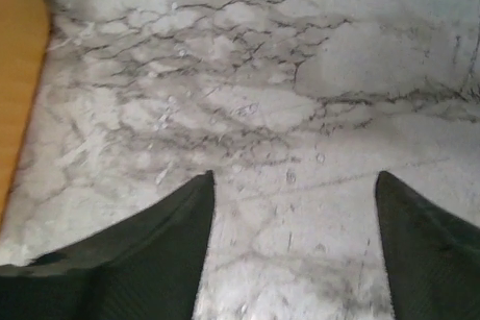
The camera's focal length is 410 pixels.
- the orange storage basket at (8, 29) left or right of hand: left
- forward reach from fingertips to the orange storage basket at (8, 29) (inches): 5.3
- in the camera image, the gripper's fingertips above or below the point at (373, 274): above
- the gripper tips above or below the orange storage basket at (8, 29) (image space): below
